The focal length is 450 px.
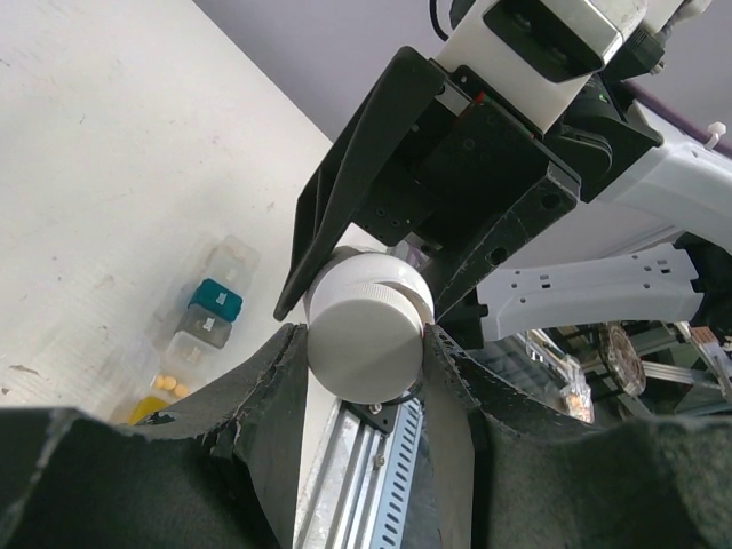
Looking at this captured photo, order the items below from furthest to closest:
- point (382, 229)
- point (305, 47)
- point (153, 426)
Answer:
point (305, 47) → point (382, 229) → point (153, 426)

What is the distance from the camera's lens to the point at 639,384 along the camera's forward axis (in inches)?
71.85

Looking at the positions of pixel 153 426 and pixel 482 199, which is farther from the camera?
pixel 482 199

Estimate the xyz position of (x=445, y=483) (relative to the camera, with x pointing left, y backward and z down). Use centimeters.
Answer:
(-1.7, -9.5, 4.4)

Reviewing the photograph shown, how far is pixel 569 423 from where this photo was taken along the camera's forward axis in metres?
0.068

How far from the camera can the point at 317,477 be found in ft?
1.340

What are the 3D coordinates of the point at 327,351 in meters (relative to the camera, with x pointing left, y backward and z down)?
(0.012, -0.143, 0.023)

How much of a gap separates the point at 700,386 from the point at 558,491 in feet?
11.338

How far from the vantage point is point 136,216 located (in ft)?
1.288

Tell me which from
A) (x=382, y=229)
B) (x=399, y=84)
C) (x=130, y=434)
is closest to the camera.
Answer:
(x=130, y=434)

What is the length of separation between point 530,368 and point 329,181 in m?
0.707

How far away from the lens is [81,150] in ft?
1.255

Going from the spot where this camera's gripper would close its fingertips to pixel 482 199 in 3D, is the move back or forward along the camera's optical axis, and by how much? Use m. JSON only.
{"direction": "forward", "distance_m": 0.066}

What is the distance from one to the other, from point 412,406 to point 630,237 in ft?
1.522

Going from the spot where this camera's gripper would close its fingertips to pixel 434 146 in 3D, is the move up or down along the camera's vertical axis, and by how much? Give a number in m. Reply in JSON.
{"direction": "up", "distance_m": 0.079}

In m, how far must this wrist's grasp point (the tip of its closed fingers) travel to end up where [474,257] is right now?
0.079

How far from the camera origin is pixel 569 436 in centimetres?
3.9

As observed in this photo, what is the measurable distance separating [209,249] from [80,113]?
163 mm

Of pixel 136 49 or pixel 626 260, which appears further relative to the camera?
pixel 136 49

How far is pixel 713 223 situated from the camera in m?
0.329

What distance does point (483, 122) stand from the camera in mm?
188

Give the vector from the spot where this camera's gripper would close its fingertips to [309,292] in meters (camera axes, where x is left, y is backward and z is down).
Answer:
(0.025, -0.048, -0.012)

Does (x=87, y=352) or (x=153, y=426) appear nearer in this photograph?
(x=153, y=426)

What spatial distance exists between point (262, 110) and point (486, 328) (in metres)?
0.395

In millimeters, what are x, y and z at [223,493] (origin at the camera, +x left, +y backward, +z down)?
(20, -62, 30)

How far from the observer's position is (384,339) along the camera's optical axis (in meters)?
0.141

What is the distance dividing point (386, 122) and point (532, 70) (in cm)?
6.3
